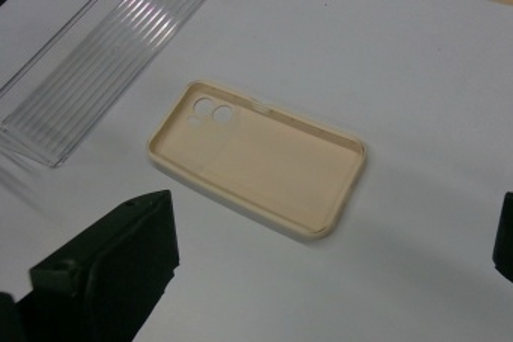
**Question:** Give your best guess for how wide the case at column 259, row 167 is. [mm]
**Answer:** 85 mm

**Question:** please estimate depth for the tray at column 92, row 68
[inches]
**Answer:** 12.7 in

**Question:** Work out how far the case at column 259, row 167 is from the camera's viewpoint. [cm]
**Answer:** 25.4 cm

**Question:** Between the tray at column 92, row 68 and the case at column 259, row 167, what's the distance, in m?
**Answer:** 0.215 m

